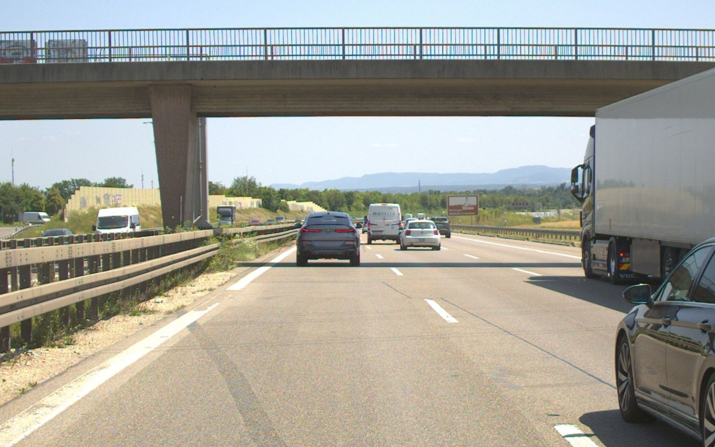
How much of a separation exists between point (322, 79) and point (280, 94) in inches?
69.7

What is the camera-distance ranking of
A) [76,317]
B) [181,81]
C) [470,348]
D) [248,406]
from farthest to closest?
[181,81] > [76,317] > [470,348] > [248,406]

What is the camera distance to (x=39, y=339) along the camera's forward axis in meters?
18.6

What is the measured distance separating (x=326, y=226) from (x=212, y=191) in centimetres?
1290

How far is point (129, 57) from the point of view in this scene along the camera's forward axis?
58.8 metres

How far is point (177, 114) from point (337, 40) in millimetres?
5512

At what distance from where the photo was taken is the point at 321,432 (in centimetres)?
1154

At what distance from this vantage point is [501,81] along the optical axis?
1917 inches

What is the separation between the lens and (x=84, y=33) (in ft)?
159

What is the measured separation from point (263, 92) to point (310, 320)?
26338mm

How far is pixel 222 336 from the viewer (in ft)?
66.9

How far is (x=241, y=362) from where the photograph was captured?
670 inches

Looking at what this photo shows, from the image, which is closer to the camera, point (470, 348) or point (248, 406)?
point (248, 406)

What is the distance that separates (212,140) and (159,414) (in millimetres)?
46639

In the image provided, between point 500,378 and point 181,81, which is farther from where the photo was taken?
point 181,81

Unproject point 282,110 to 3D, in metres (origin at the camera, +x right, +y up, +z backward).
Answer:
(-2.35, 3.53, -49.72)

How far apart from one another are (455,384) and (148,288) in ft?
50.3

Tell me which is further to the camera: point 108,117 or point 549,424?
point 108,117

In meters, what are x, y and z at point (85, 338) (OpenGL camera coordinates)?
(-3.59, -1.51, -20.83)

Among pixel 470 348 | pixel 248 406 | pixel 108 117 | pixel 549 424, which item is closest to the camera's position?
pixel 549 424

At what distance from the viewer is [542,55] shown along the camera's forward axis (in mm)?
48710

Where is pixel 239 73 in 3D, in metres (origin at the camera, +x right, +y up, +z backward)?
(-3.63, 4.57, -48.56)

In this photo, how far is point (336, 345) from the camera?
1938 centimetres
